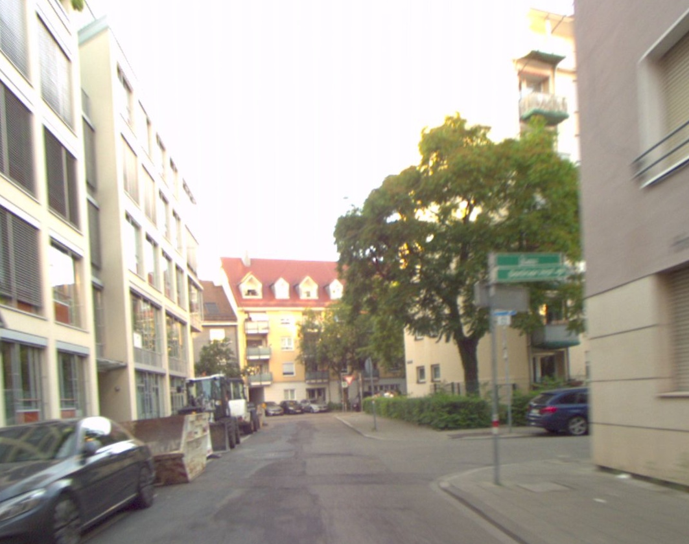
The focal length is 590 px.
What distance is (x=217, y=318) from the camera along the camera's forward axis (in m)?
62.8

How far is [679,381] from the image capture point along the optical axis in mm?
7733

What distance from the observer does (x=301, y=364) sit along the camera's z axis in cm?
6536

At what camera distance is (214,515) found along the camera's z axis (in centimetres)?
761

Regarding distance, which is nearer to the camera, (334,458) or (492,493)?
(492,493)

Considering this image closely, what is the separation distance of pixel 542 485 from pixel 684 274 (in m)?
3.38

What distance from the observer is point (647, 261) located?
8220 mm

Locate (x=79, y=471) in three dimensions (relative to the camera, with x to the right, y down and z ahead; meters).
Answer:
(-2.96, 2.18, 6.03)

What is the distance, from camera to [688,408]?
23.4 feet

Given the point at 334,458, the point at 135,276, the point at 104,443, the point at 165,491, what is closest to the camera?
the point at 104,443

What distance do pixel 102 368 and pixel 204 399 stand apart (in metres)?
5.17

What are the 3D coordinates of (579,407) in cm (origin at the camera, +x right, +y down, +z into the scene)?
(687, 408, 1757)

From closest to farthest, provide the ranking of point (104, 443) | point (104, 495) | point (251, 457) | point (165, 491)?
point (104, 495) < point (104, 443) < point (165, 491) < point (251, 457)

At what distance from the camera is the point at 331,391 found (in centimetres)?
6761

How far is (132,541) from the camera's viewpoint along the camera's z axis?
6277 mm

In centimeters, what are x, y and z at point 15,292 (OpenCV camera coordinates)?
(-828, 51, 1451)

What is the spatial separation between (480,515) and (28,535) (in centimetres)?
504

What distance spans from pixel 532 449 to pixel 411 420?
42.0 feet

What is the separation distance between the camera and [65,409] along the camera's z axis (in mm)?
16378

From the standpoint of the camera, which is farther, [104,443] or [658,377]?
[658,377]

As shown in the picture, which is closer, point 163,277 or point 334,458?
point 334,458

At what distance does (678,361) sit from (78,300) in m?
17.1

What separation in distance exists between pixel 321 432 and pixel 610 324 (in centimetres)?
1557
